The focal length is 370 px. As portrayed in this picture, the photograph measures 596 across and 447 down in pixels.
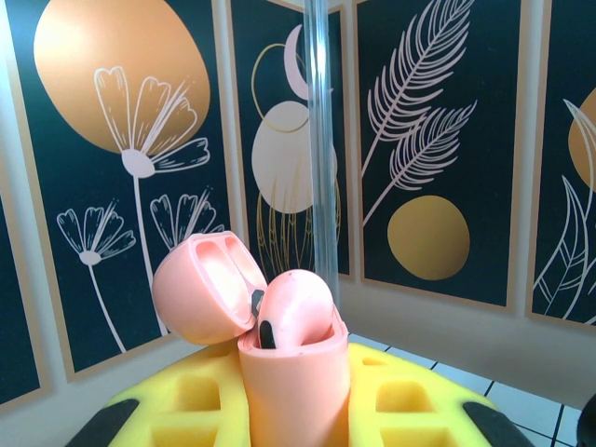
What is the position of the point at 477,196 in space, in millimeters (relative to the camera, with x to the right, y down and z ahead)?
(338, -54, 685)

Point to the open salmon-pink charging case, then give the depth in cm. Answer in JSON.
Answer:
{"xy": [293, 372], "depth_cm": 6.1}

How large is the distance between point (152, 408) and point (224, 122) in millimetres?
683

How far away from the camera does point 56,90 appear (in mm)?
491

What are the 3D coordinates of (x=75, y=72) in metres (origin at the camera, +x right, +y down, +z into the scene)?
(-0.305, -0.213, 0.505)

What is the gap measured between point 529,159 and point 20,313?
805 mm

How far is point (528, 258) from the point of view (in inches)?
25.43

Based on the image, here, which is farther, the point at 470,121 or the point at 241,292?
the point at 470,121

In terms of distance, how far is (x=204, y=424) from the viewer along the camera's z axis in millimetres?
58

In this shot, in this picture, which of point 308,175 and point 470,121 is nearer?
point 470,121

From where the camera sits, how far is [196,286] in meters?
0.071

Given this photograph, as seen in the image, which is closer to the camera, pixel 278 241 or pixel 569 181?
pixel 569 181

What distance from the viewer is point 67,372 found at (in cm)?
53.0

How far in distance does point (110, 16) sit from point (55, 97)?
0.489ft

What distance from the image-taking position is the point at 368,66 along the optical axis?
78.1cm

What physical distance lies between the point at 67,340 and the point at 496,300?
0.730 metres

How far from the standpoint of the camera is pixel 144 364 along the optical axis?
0.616 m

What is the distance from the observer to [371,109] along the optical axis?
0.797m
